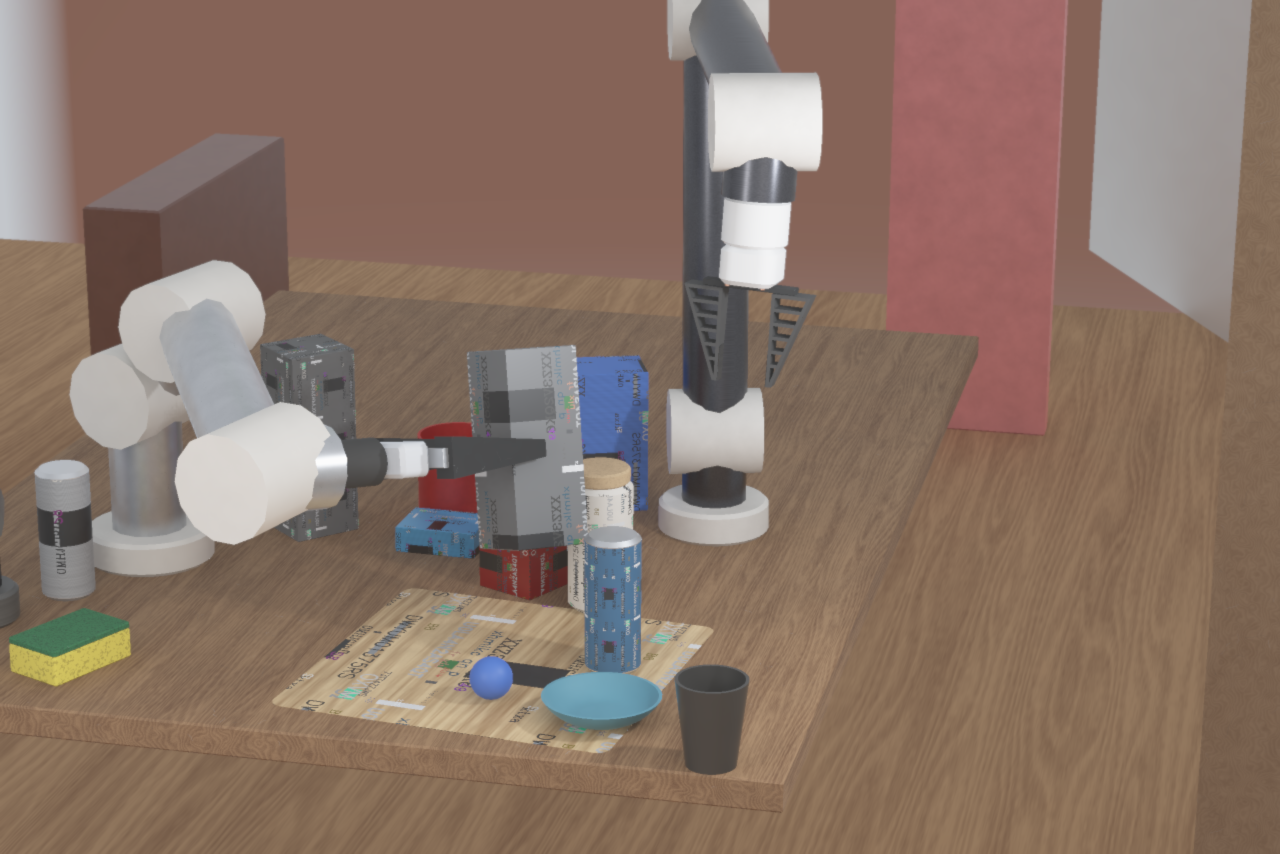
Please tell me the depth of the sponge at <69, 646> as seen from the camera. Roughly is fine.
The sponge at <69, 646> sits about 2.7 metres away.

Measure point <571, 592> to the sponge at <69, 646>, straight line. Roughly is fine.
The distance is about 0.5 metres.

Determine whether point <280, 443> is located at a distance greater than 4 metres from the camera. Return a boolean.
false

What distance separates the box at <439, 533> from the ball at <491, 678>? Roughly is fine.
Roughly 0.4 metres.

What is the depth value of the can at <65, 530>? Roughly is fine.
2.9 metres.

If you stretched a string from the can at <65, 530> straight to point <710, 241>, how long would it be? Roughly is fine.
Just about 0.7 metres.

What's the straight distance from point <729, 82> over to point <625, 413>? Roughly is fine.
roughly 0.6 metres

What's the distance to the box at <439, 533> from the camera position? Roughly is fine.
Its depth is about 3.0 metres.

